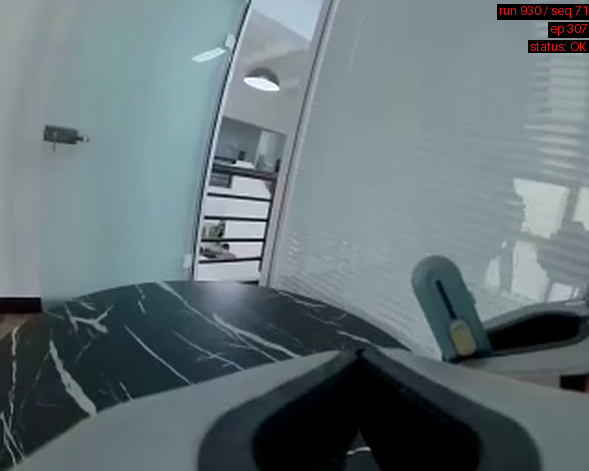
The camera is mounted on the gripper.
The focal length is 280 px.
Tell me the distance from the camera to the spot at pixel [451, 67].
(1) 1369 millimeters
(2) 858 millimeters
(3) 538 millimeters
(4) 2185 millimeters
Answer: (3)
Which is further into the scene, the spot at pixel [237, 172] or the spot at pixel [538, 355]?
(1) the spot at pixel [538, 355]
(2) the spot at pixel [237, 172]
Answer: (2)
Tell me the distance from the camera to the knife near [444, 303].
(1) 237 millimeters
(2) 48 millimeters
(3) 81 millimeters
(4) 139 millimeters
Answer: (4)
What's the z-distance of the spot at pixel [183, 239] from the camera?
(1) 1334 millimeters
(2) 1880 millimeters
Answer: (2)
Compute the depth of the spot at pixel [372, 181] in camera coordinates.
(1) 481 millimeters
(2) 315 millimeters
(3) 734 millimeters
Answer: (3)
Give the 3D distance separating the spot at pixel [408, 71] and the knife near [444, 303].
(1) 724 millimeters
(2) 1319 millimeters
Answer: (1)
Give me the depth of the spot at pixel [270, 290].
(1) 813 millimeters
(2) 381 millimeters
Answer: (1)
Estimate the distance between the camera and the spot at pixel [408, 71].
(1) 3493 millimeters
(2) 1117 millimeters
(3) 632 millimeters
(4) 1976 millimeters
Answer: (3)
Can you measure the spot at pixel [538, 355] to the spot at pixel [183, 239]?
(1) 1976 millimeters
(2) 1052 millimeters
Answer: (1)
